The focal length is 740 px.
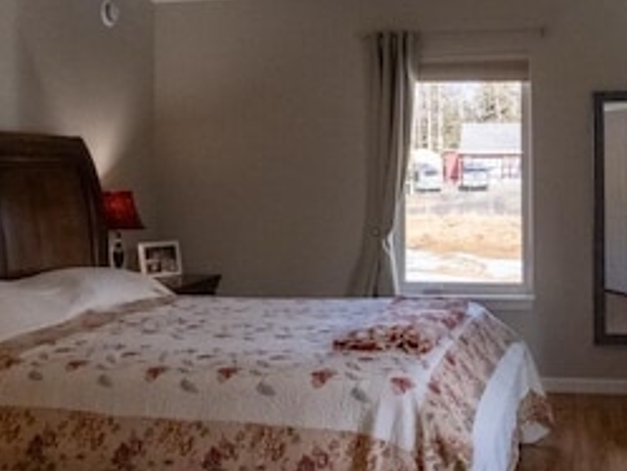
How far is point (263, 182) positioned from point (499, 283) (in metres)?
1.64

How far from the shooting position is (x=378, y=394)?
222cm

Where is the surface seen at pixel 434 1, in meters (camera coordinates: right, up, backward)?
(0.75, 1.45, -4.40)

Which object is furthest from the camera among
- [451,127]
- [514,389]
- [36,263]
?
[451,127]

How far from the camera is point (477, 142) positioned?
14.8ft

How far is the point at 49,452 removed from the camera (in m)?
2.52

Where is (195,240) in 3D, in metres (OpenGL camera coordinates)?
(-0.73, -0.01, -5.09)

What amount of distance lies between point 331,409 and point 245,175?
9.43 ft

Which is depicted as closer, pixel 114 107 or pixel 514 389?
pixel 514 389

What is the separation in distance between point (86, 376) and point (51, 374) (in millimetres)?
125

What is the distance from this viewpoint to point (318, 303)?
351 centimetres

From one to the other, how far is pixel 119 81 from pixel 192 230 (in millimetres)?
1039

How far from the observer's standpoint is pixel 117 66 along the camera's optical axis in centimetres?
469

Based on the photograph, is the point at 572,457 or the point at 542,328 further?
the point at 542,328

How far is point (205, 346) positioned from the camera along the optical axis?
2727mm

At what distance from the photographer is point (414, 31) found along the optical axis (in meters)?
4.43

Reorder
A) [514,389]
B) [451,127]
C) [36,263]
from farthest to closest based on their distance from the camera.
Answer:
1. [451,127]
2. [36,263]
3. [514,389]

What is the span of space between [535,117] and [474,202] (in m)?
0.67

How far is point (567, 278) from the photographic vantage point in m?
4.30

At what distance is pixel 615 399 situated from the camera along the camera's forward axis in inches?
165

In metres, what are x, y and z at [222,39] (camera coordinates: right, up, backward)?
(-0.56, 1.28, -4.90)

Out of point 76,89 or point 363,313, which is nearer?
point 363,313

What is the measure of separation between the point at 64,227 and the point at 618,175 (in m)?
3.04
